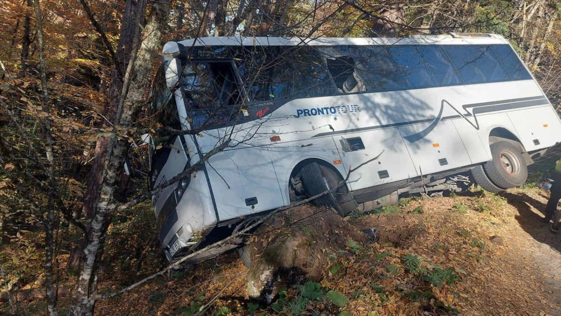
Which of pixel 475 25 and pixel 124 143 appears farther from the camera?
pixel 475 25

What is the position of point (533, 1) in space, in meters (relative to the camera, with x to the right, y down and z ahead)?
(10.07, -6.21, 14.88)

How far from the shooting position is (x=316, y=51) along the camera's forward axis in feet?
24.1

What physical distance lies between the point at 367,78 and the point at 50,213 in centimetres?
620

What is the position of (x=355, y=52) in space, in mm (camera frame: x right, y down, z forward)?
(1563, -2214, 7840)

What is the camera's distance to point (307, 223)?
226 inches

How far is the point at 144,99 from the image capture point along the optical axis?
411 cm

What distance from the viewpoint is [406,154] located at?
25.8ft

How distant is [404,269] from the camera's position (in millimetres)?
5133

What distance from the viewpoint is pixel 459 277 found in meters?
5.13

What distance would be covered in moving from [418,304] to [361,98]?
434cm

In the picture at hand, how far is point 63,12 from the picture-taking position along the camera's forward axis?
380 inches

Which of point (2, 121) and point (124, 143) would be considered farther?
point (2, 121)

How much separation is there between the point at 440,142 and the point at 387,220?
2566 millimetres

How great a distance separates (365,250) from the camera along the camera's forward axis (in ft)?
18.5

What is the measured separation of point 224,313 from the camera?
16.1 ft

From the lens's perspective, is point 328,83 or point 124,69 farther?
point 328,83

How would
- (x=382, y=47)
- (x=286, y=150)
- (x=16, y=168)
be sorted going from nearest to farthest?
(x=16, y=168), (x=286, y=150), (x=382, y=47)

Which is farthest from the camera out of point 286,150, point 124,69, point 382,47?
point 382,47

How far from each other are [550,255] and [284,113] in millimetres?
5347

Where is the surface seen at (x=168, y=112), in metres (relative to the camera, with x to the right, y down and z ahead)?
(-1.81, -0.73, 6.04)

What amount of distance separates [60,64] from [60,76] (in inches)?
12.3

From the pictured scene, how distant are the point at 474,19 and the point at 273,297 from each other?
1437cm
